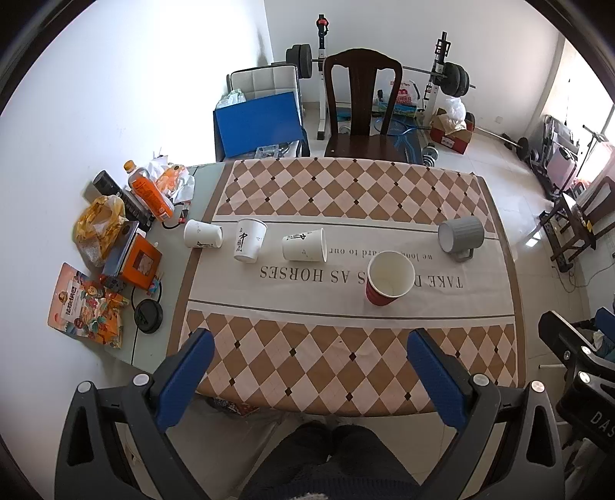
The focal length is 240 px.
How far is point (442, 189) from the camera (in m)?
0.62
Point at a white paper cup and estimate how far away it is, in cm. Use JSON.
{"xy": [250, 230], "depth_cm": 51.8}
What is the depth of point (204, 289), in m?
0.53
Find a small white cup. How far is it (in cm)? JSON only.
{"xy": [308, 245], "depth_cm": 49.2}
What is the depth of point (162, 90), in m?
0.58
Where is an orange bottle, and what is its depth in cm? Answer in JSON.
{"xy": [139, 181], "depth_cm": 48.2}
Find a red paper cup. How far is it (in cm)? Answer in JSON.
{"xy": [389, 280], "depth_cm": 46.5}
